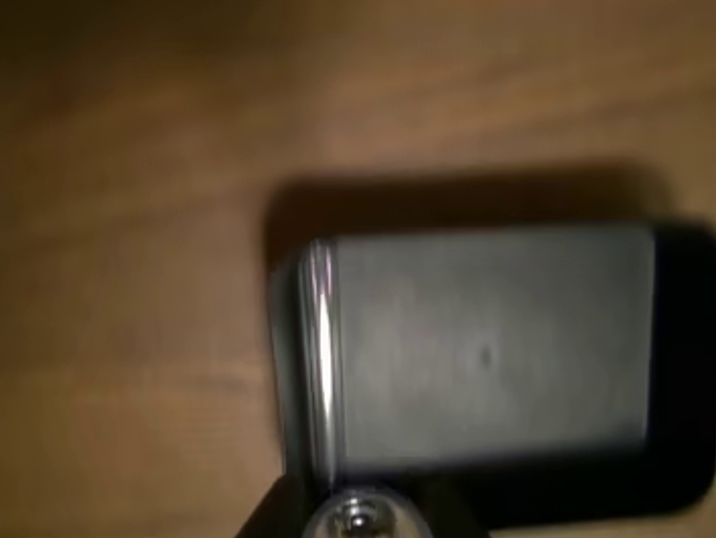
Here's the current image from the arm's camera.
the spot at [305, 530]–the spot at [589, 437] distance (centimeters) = 26.8
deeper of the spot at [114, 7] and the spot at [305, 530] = spot at [114, 7]
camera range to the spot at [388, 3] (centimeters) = 27.3
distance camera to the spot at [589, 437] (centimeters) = 31.4
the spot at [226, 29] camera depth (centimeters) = 27.0
